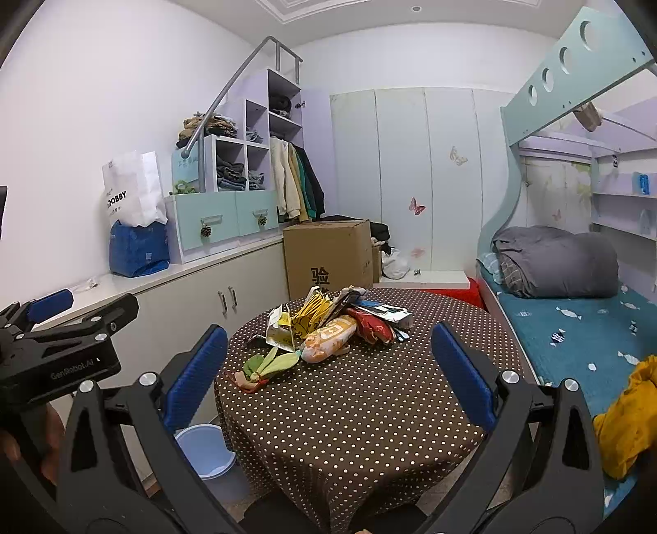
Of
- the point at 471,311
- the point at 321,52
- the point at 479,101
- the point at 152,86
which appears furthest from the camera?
the point at 321,52

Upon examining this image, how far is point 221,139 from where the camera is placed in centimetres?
110.8

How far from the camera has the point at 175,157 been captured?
117.1cm

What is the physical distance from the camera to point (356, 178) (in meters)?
1.92

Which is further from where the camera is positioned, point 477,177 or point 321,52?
point 321,52

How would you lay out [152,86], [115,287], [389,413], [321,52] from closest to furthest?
[389,413] < [115,287] < [152,86] < [321,52]

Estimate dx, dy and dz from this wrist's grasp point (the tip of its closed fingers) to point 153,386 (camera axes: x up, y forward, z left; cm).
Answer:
(-0.8, -6.8, 6.0)

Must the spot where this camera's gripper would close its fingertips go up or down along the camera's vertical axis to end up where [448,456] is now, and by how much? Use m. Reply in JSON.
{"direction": "down", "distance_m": 0.182}

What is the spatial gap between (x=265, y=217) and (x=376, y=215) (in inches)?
34.95

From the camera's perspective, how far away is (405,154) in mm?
1752

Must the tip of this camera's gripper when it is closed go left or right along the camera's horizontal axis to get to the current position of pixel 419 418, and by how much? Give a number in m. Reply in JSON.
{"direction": "right", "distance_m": 0.108}

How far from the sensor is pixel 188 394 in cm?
7.2

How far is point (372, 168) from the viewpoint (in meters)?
1.86

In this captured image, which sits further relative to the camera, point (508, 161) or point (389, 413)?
point (508, 161)

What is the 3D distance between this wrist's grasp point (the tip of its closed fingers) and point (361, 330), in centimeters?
32.8

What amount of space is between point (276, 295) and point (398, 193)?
1.16m

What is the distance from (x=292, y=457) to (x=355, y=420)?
0.09 metres

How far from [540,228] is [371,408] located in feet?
6.07

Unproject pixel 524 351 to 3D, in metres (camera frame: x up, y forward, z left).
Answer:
(-0.357, 0.666, -0.705)

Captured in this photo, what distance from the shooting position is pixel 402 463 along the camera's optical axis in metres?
0.19

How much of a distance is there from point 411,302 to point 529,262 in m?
0.97

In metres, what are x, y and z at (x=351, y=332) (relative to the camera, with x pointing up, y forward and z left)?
(-0.136, 0.420, -0.036)

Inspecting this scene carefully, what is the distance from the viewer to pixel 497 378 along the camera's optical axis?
0.06 metres

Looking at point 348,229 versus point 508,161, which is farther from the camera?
point 508,161

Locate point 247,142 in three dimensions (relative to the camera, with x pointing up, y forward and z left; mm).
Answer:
(633, 1298, 472)

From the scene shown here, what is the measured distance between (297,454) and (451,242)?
6.088ft

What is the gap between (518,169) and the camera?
4.667 ft
